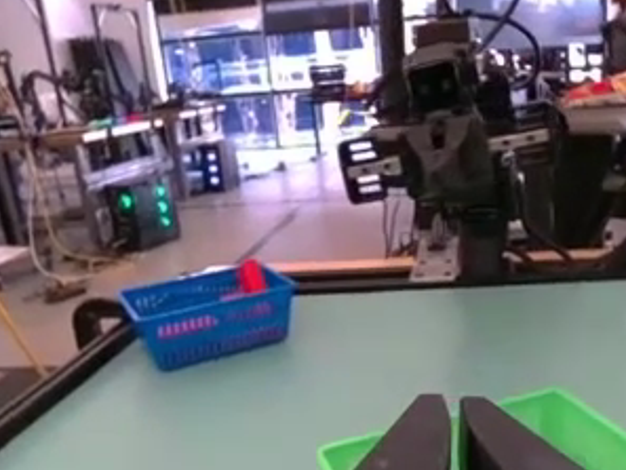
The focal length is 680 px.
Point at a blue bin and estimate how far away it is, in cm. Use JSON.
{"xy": [199, 321], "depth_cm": 61.6}
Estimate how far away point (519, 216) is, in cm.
74.2
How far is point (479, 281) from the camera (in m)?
0.765
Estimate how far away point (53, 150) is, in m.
4.413
